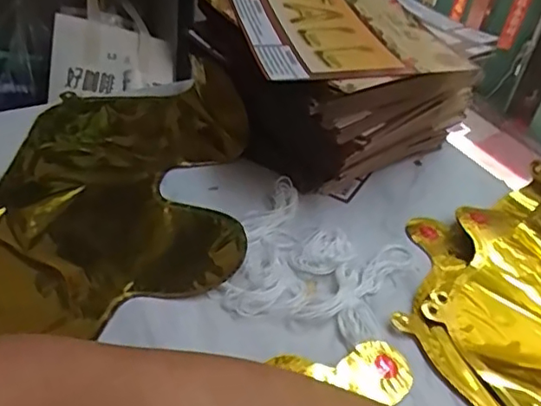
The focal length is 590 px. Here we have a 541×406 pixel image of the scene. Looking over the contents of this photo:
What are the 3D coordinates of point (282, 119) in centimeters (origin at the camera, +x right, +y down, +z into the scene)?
(1.0, -7.3, 51.6)

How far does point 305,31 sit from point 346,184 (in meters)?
0.130

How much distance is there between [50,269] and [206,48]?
0.745ft

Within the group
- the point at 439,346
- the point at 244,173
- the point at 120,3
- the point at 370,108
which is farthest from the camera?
the point at 120,3

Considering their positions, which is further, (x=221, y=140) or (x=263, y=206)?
(x=221, y=140)

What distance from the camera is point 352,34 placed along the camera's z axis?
48.5cm

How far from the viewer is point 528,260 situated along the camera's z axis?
44.5 centimetres

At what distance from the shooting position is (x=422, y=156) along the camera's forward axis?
55.8cm

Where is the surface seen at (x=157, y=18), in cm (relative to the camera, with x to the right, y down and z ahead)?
(-21.1, -34.3, 108.5)

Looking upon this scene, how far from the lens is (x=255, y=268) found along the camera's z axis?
0.401 meters

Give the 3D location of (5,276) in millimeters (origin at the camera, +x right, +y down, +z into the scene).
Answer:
(-175, 48, 381)

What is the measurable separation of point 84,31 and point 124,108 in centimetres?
40.0

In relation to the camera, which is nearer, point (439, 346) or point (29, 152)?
point (439, 346)

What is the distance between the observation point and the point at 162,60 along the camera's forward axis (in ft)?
3.244

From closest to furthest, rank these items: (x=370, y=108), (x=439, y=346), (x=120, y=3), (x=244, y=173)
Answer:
(x=439, y=346) < (x=370, y=108) < (x=244, y=173) < (x=120, y=3)

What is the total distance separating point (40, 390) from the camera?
0.185 meters

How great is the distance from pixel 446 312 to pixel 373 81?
0.549ft

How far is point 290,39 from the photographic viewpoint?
0.462m

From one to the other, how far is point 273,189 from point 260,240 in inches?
2.19

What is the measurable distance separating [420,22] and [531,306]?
0.845ft

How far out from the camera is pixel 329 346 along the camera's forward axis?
0.370 m

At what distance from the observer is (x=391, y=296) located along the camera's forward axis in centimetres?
41.0

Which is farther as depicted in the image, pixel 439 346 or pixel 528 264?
pixel 528 264
